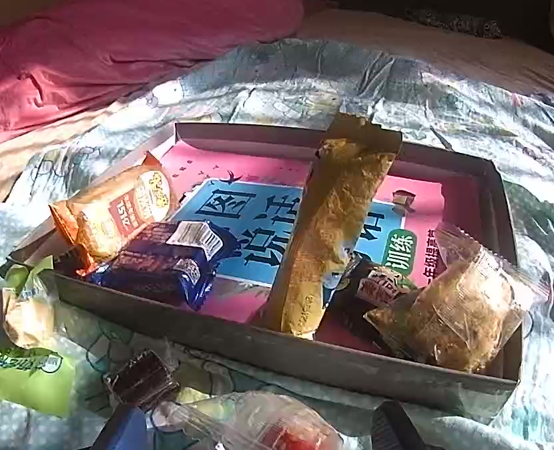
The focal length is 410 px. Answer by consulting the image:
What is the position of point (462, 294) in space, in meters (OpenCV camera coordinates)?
(0.078, 0.026, 0.158)

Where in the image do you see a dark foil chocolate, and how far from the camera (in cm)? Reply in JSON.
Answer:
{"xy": [141, 373], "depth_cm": 17.9}

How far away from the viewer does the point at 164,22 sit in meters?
0.763

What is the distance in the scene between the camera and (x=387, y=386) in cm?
16.4

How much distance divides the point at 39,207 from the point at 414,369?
1.218 ft

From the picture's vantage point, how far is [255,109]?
1.649ft

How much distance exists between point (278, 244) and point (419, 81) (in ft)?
1.371

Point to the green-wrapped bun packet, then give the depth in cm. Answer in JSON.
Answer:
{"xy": [29, 318], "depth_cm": 19.9}

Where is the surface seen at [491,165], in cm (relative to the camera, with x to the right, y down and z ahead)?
(17.5, -5.5, 30.3)

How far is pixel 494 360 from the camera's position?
15.8cm

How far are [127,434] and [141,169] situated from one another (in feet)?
0.681

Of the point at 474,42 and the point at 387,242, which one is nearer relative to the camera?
the point at 387,242

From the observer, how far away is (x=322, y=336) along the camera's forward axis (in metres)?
0.201

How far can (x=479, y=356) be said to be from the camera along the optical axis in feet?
0.506

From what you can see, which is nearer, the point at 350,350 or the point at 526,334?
the point at 350,350

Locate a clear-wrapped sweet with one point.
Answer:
(278, 444)

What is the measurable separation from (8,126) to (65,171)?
0.305 meters

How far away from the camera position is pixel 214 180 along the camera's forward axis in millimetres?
353

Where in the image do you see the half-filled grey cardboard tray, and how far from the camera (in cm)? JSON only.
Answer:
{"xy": [286, 351], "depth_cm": 17.4}

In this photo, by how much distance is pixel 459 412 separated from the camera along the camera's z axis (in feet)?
0.515

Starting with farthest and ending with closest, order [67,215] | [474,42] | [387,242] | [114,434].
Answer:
1. [474,42]
2. [387,242]
3. [67,215]
4. [114,434]
